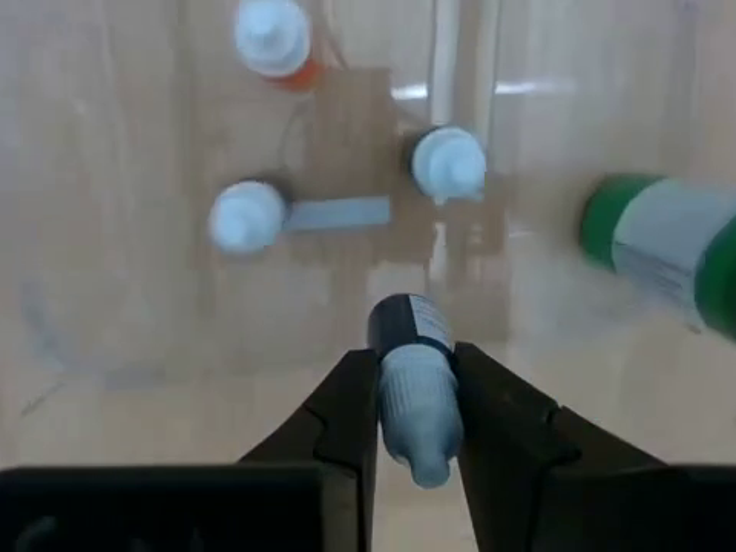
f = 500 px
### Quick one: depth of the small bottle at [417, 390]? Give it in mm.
Somewhere near 87mm.

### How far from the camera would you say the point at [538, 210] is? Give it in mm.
170mm, roughly.

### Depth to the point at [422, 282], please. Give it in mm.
It's 175mm away.

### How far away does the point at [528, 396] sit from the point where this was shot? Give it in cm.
I'd say 7.8cm.

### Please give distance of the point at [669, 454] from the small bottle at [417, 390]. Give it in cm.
That's roughly 16.8cm.

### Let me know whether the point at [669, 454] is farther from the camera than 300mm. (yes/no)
No.

